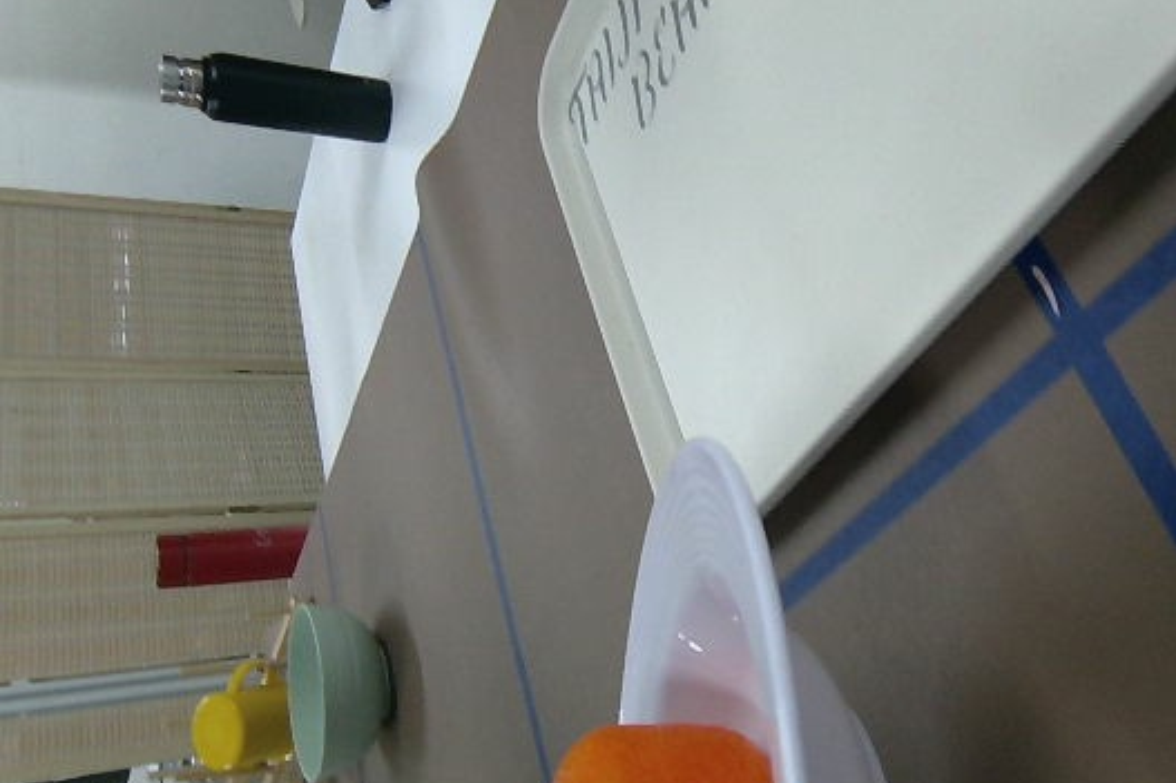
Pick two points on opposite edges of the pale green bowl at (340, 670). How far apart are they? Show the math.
Physical span: about 11.8 cm
Opposite edges: (341, 610), (341, 770)
Span in the image = 770 - 610 = 160 px
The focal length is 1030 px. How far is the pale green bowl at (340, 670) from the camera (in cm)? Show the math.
Depth = focal length * physical span / span in the image = 1030 * 11.8 / 160 = 76.0 cm
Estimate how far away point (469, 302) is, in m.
0.627
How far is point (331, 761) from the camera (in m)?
0.757
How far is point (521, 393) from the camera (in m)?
0.562
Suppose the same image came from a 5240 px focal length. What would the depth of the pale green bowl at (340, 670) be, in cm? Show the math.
Depth = focal length * physical span / span in the image = 5240 * 11.8 / 160 = 386.5 cm
